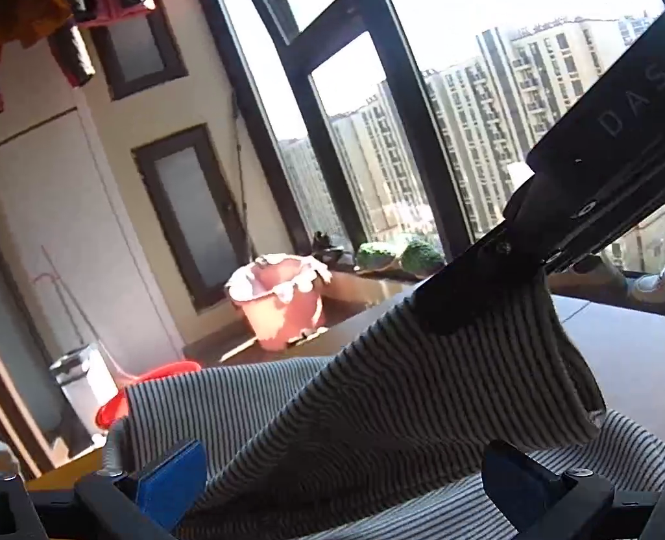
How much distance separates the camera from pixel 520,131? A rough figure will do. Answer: 1.25m
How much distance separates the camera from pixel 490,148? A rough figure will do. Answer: 1.35m
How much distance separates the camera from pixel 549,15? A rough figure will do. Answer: 1.01m
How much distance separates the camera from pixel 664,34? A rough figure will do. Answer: 0.08m
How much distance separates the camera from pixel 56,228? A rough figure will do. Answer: 2.20m
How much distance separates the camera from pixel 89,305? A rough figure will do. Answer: 2.27m
